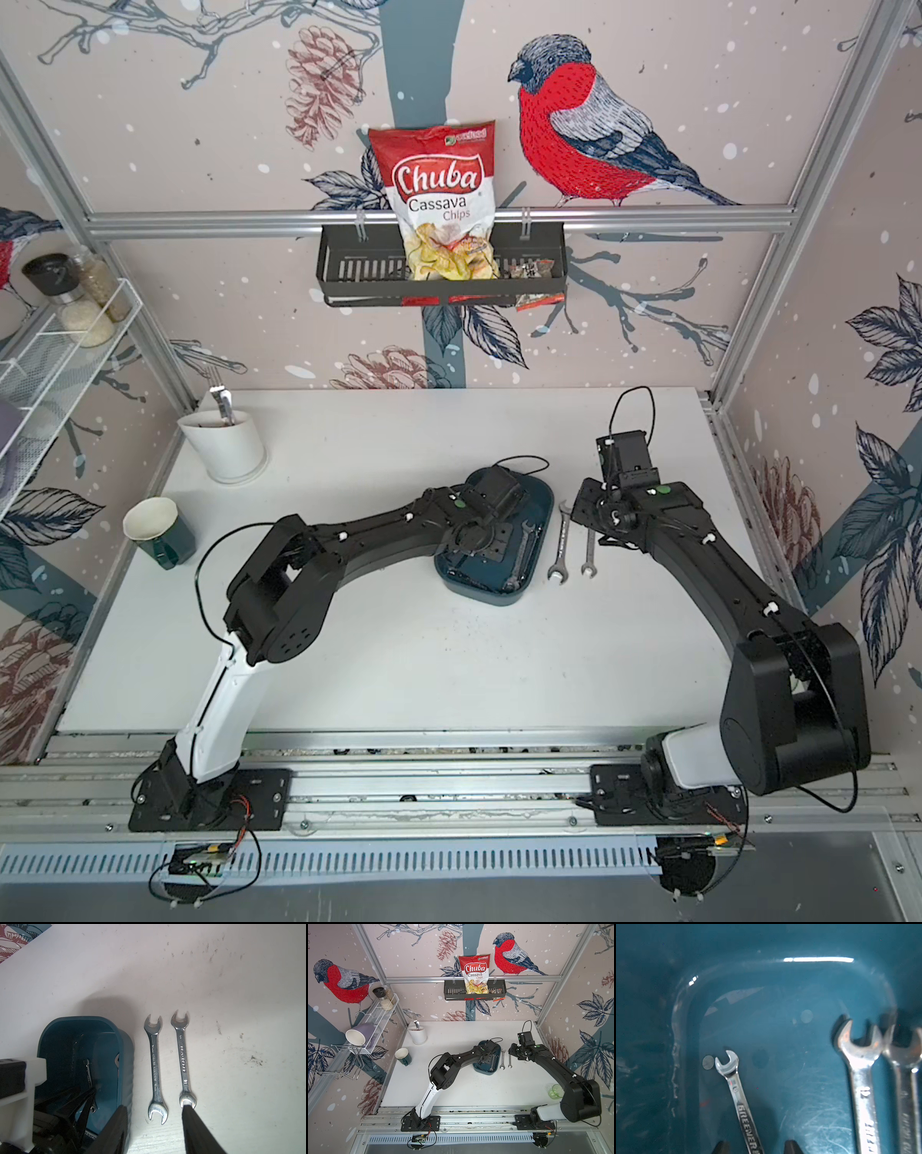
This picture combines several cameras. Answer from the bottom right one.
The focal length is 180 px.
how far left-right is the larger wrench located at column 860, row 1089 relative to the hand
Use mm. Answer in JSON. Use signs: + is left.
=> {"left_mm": -60}
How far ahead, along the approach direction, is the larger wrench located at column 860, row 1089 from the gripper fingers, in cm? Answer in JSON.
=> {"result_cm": 2.1}
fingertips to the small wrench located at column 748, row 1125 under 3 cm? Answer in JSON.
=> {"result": true}
